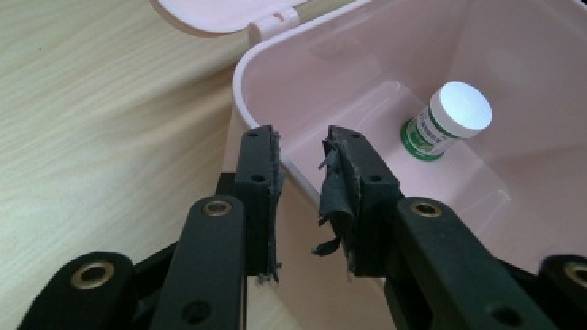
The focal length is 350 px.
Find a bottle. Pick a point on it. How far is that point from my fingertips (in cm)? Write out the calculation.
Where the fingertips would meet: pixel (300, 162), depth ≈ 11.4 cm
Bottle: pixel (457, 116), depth ≈ 23.1 cm
Forward = object depth − fingertip depth = 23.1 − 11.4 = 11.7 cm
Right of the fingertips ≈ 11.6 cm
Down from the fingertips ≈ -2.3 cm
Distance = √(forward² + right² + down²) = √(11.7² + 11.6² + (-2.3)²) = 16.6 cm
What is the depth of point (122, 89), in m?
0.25
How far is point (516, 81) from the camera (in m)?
0.24
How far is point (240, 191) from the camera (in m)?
0.08
